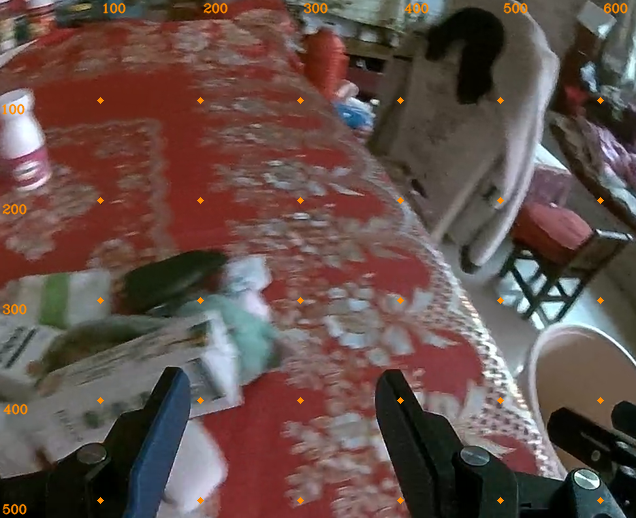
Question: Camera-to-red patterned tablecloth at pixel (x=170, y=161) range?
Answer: approx. 43.8 cm

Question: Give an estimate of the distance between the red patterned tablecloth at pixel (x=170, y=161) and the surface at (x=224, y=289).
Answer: approx. 22.8 cm

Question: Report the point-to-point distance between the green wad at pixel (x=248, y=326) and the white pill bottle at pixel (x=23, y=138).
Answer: approx. 31.8 cm

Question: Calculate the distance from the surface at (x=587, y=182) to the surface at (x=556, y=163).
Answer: approx. 55.3 cm

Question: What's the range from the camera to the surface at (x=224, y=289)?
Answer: approx. 28.6 cm

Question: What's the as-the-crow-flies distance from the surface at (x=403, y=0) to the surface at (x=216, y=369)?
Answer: approx. 312.5 cm

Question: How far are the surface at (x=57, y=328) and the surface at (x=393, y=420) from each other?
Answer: approx. 23.9 cm

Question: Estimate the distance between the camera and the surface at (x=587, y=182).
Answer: approx. 202.2 cm

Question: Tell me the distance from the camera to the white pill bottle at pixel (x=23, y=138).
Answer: approx. 32.0 cm

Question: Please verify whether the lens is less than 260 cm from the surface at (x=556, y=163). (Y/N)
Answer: Y

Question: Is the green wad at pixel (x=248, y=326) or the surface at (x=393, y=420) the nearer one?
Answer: the surface at (x=393, y=420)

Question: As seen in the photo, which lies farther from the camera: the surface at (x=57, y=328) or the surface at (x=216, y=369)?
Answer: the surface at (x=57, y=328)

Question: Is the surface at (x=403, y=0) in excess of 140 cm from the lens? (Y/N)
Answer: Y

